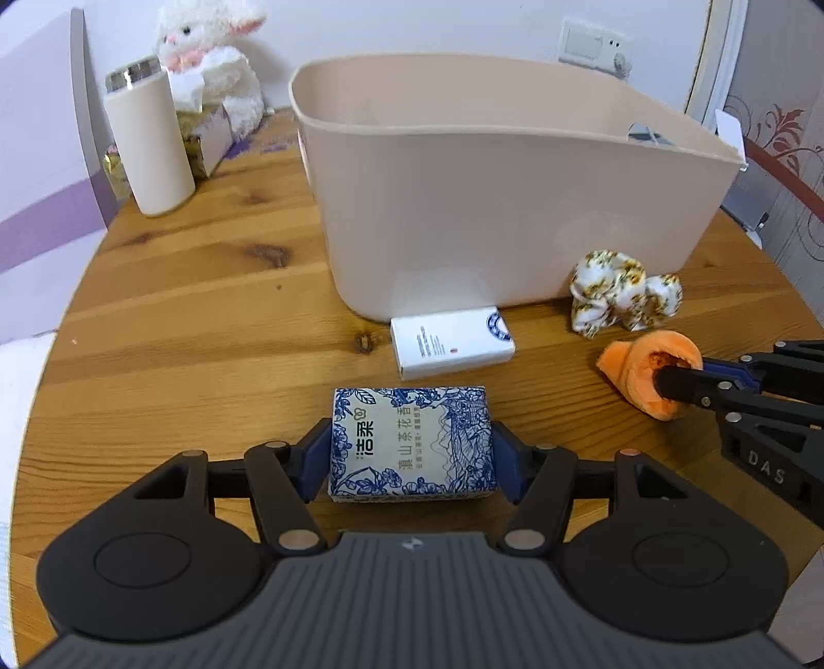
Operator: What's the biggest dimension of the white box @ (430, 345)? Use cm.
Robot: ~6.0 centimetres
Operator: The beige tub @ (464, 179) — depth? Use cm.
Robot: ~13.9 centimetres
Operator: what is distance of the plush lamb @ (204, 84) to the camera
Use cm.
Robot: ~32.4 centimetres
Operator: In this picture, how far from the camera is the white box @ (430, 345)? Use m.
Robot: ~0.191 metres
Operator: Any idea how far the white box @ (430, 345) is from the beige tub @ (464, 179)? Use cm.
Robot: ~8.4 centimetres
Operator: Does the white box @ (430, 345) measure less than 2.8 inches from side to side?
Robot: Yes
